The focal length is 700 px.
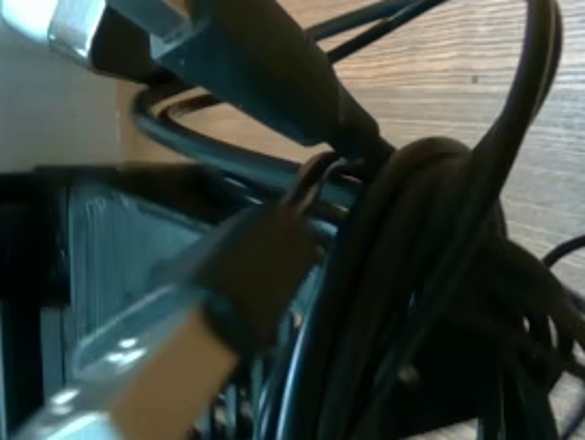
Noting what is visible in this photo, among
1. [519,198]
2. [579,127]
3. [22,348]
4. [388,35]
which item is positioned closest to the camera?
[22,348]

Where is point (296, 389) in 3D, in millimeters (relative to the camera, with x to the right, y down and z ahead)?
(1, 21, 86)

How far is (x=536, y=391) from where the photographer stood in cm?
13.1

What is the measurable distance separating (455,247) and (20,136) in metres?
0.106

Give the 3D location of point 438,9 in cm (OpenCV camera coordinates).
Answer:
(7.3, -10.5, 35.8)

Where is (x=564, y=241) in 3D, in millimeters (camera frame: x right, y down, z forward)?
(105, 9, 271)

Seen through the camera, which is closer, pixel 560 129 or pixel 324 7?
pixel 560 129

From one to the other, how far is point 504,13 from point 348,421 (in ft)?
0.878

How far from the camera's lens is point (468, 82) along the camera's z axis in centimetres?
33.2

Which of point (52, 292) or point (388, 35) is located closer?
point (52, 292)

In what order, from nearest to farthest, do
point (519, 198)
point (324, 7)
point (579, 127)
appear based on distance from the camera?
1. point (579, 127)
2. point (519, 198)
3. point (324, 7)

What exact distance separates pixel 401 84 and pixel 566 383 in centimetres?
18.5

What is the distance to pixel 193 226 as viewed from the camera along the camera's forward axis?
0.125 metres

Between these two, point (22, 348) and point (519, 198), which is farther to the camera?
point (519, 198)

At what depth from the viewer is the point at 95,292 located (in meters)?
0.127

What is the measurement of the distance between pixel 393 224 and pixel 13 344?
0.077 meters

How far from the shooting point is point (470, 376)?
0.413 ft

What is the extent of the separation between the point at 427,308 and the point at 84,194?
0.067m

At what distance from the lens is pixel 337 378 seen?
88 mm

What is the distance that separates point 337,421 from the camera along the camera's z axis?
0.086 meters

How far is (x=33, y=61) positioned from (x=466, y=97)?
0.224 metres

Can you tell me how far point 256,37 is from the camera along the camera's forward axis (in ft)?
0.380

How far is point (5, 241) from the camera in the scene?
133mm
